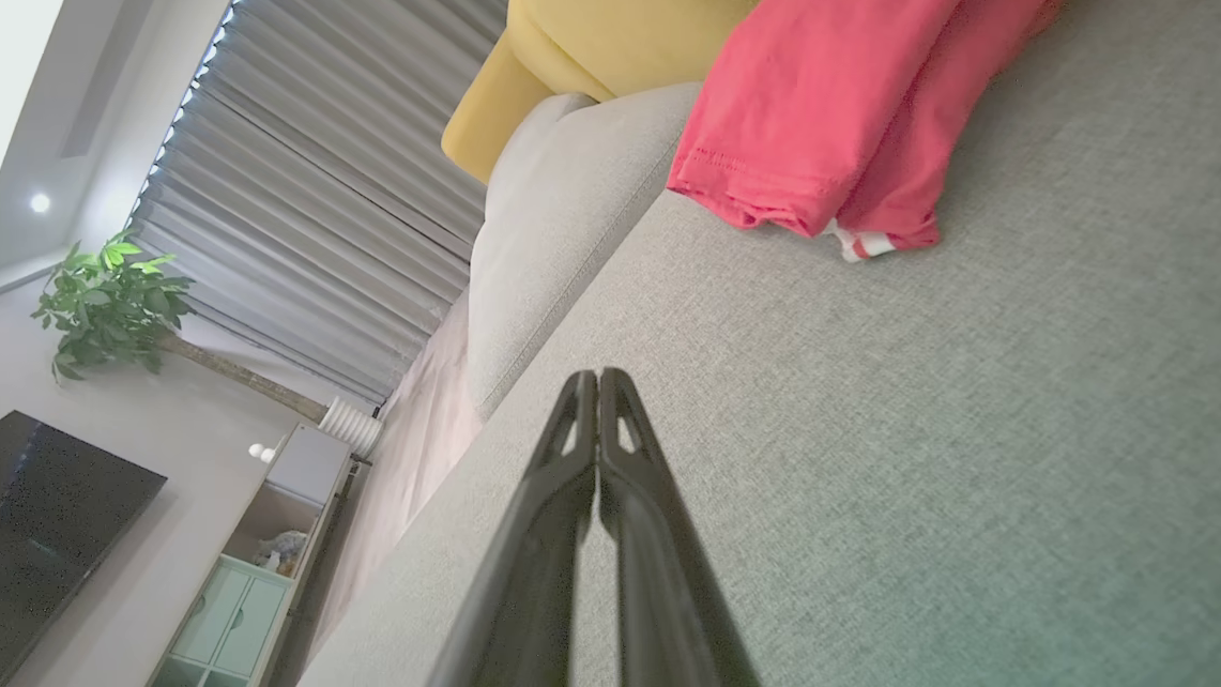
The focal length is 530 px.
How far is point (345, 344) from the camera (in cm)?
396.2
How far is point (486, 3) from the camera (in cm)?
321.7
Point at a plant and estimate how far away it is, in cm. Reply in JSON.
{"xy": [109, 307], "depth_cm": 275.8}
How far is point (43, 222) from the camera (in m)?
3.072
